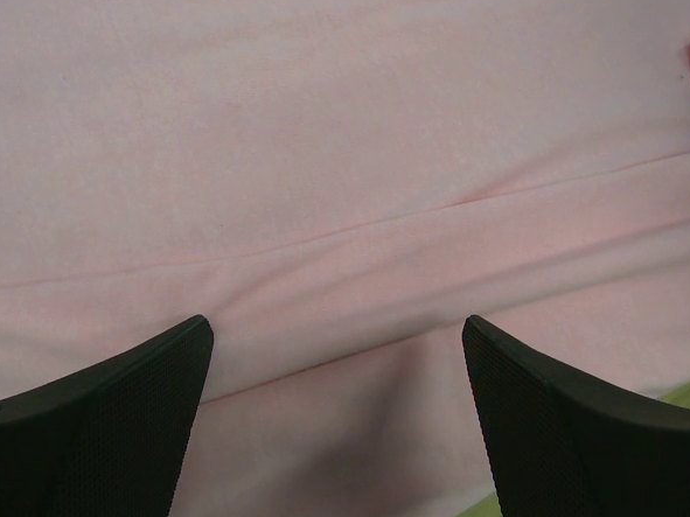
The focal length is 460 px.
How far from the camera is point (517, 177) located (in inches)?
7.73

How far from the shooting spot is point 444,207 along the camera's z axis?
0.608 feet

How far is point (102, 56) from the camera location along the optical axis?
165 mm

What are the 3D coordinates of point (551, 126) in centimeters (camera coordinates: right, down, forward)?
(9.4, -6.0, 20.6)

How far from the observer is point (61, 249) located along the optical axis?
150 millimetres

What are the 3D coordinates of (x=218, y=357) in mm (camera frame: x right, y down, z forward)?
(-42, 33, 153)

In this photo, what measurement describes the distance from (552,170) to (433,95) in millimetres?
63

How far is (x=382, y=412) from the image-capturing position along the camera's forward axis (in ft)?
0.533

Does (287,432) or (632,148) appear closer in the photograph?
(287,432)

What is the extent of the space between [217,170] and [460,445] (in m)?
0.135

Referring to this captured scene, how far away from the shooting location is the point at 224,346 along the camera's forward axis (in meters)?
0.154

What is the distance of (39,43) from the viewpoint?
0.527 feet

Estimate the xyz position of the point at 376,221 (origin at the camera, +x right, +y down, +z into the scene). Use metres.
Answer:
(0.012, -0.014, 0.177)

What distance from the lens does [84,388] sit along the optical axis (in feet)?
0.289

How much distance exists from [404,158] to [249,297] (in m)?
0.083

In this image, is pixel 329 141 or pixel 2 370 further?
pixel 329 141

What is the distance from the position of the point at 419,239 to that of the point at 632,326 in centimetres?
10.4

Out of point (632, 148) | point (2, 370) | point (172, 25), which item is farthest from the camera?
point (632, 148)

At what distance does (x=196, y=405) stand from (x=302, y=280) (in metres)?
0.055

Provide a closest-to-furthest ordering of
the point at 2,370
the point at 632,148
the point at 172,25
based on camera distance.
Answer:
1. the point at 2,370
2. the point at 172,25
3. the point at 632,148

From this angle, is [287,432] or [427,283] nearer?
[287,432]

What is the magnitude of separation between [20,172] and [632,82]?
0.265 m

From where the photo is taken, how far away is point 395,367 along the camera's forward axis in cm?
16.7
